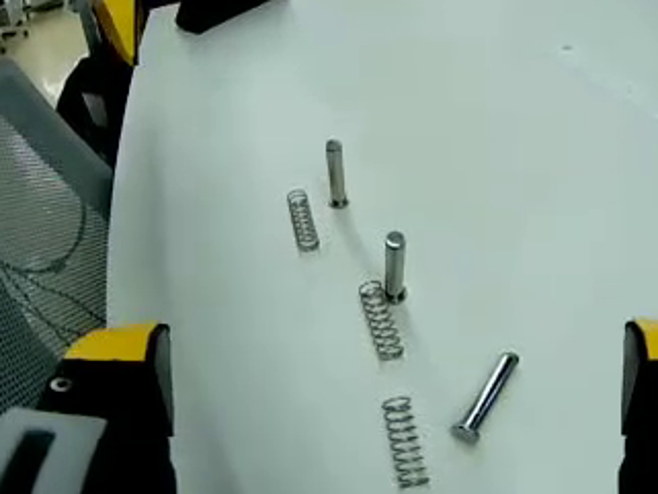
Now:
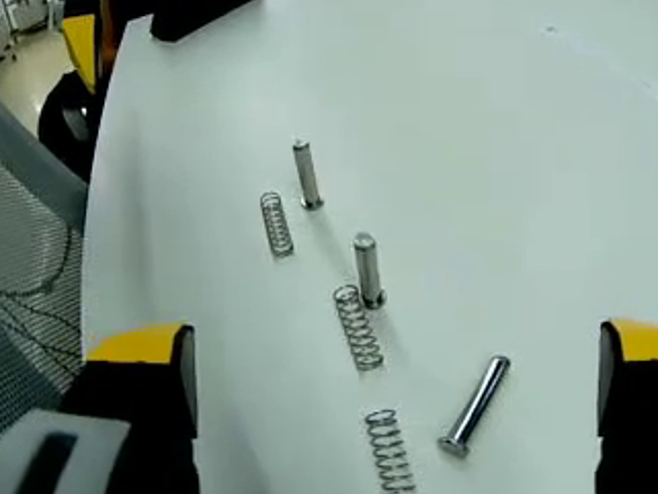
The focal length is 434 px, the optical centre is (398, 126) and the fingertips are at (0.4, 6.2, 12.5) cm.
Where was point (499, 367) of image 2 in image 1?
[508, 363]
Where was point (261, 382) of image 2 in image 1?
[284, 367]
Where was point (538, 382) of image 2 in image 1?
[545, 377]
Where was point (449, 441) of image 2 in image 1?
[462, 427]
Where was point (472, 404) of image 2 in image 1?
[482, 395]
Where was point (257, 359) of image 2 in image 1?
[281, 346]
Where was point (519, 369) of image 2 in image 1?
[526, 365]
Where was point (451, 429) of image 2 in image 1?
[463, 417]
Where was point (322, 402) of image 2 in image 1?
[343, 388]
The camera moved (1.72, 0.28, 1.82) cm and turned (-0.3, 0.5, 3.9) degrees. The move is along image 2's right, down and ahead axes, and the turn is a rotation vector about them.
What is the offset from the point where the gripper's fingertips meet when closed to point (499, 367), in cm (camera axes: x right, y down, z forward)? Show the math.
Same point in image 1: (508, 363)
Lens distortion: too large to triangulate
Depth by eye ≈ 19.7 cm
Right of the camera ≈ 5.2 cm
Down from the camera ≈ 12.6 cm
Offset = (right, down, depth) - fingertips = (5.2, 12.6, 19.7) - (0.4, 6.2, 12.5) = (4.8, 6.4, 7.2) cm
Would the fingertips close on that exact spot? no
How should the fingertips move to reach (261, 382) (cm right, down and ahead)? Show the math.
Same point in image 1: (284, 367)
Lens distortion: too large to triangulate
Depth by eye ≈ 19.7 cm
Right of the camera ≈ -7.5 cm
Down from the camera ≈ 13.9 cm
Offset = (right, down, depth) - fingertips = (-7.5, 13.9, 19.7) - (0.4, 6.2, 12.5) = (-7.9, 7.7, 7.2) cm
Would the fingertips close on that exact spot? no
